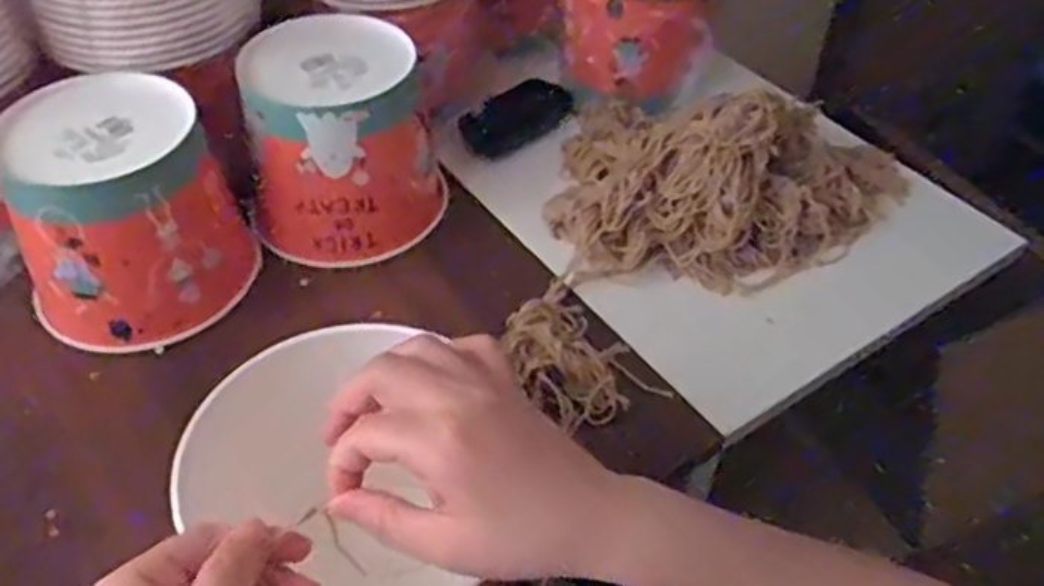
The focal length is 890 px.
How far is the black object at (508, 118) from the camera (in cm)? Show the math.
Edge pixels: (466, 146), (569, 91)
Actual size ≈ 10.7 cm
Apparent size = √((569 - 466)² + (146 - 91)²) = 117 px
Distance = focal length × actual size / apparent size = 890 × 10.7 / 117 = 81.4 cm
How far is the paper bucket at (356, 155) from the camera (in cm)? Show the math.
Edge pixels: (338, 12), (338, 268)
Actual size ≈ 19.7 cm
Apparent size = 268 - 12 = 256 px
Distance = focal length × actual size / apparent size = 890 × 19.7 / 256 = 68.5 cm
